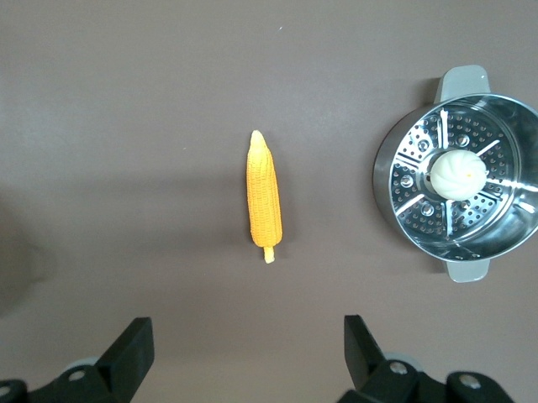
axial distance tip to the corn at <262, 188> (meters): 0.334
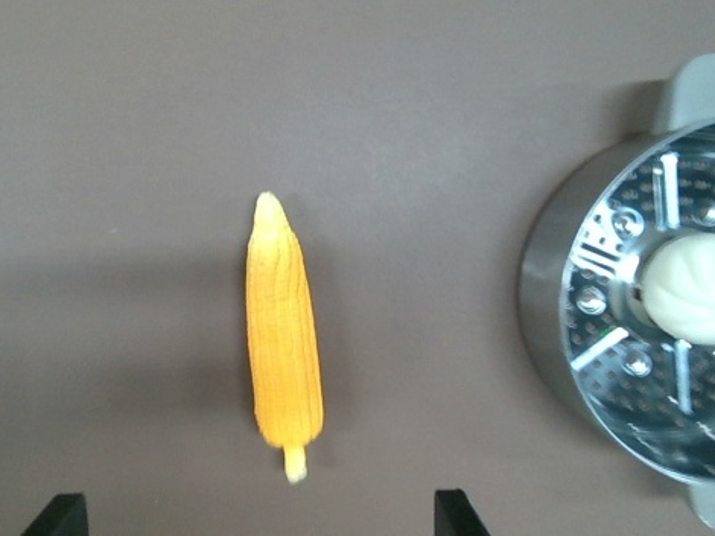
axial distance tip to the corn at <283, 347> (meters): 0.242
